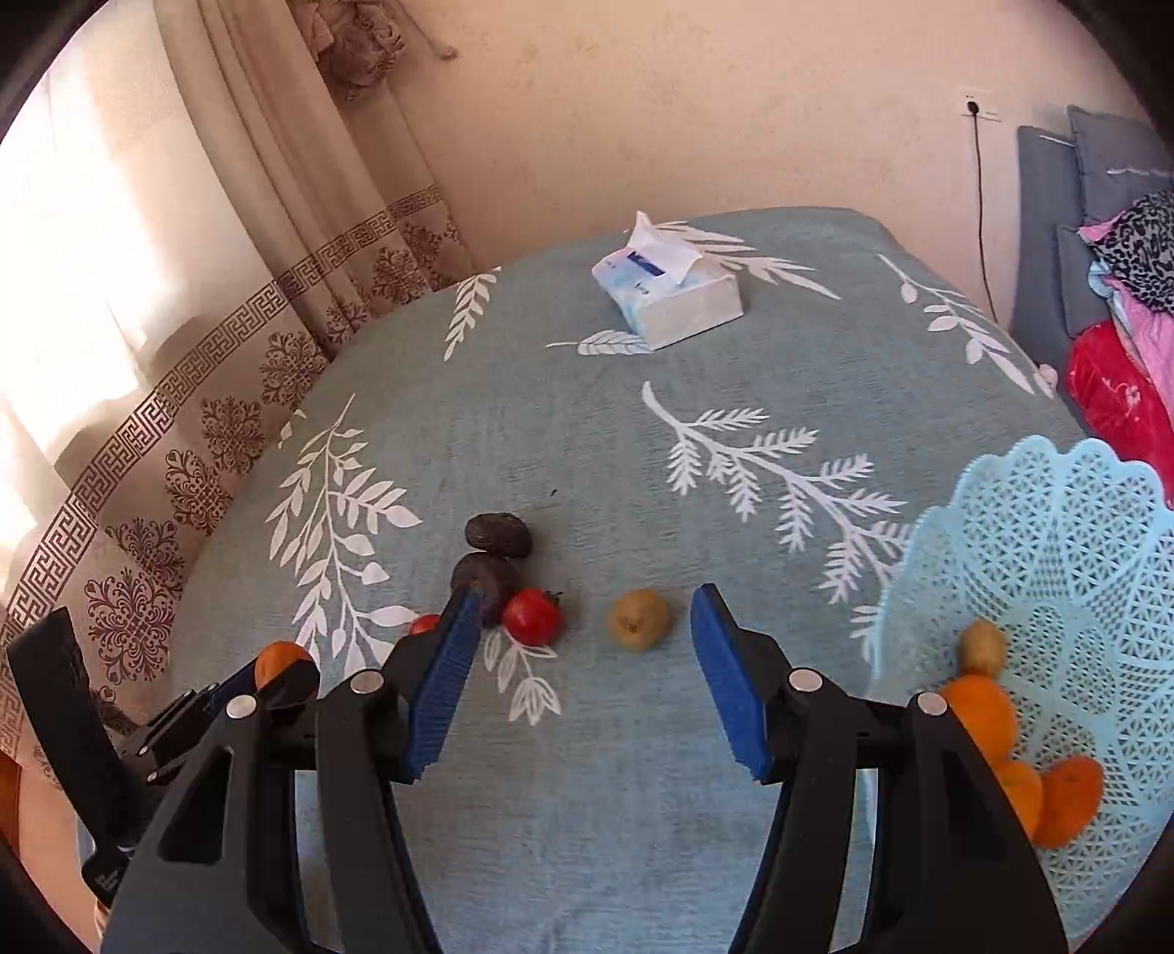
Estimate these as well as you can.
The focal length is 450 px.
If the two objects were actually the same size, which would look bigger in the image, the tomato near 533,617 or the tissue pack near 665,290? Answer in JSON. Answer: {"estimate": "the tomato"}
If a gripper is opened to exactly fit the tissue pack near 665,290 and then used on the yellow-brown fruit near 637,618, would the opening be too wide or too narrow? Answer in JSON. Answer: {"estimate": "too wide"}
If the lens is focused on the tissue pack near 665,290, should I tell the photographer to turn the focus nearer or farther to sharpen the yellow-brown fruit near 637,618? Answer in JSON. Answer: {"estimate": "nearer"}
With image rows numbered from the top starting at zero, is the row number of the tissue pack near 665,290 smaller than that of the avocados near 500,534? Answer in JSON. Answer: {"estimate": "yes"}
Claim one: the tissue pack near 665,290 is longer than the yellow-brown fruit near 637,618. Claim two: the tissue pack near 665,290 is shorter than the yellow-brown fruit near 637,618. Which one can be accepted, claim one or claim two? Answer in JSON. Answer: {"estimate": "claim one"}
